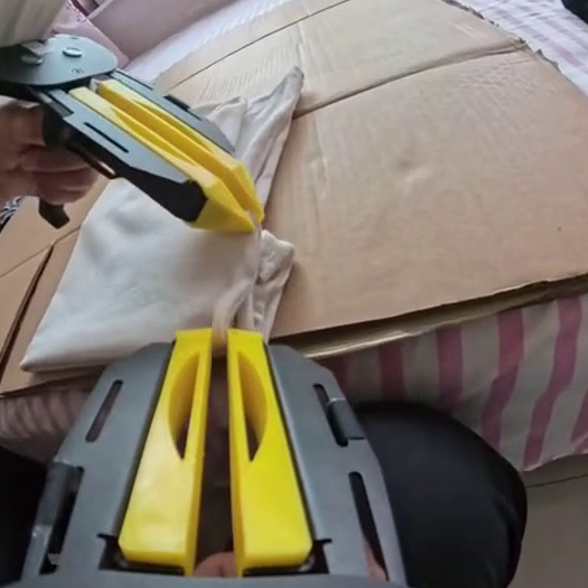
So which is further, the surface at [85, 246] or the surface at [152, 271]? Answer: The surface at [85, 246].
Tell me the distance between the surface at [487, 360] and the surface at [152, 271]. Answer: About 483 millimeters.
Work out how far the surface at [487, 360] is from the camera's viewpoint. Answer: About 388 millimeters.
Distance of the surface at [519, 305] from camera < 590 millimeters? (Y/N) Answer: Y.
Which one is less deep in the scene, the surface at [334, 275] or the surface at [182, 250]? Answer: The surface at [334, 275].
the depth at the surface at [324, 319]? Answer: About 413 millimeters.
